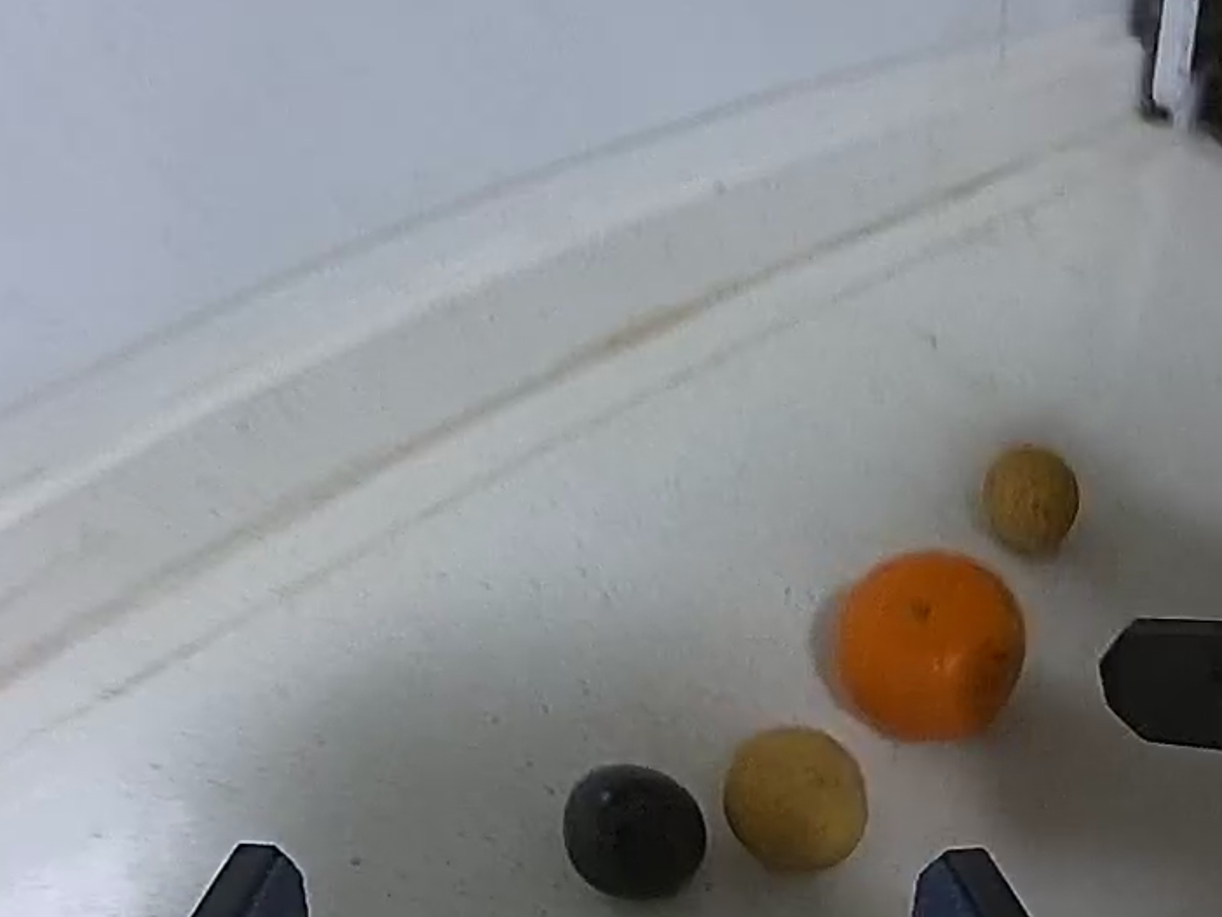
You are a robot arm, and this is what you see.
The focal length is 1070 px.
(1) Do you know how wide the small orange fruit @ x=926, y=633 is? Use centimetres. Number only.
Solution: 4.0
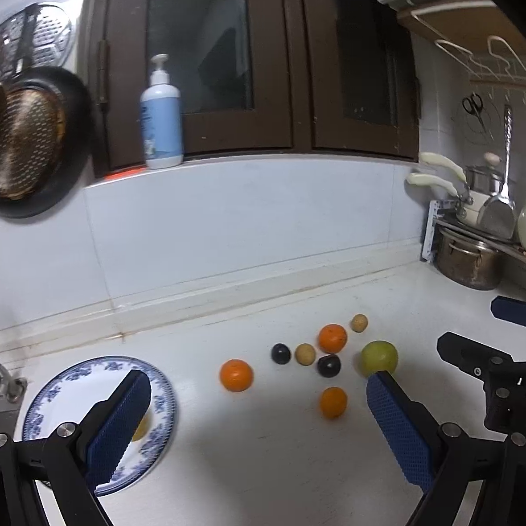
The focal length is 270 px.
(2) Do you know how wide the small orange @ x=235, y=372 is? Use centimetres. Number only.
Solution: 4.0
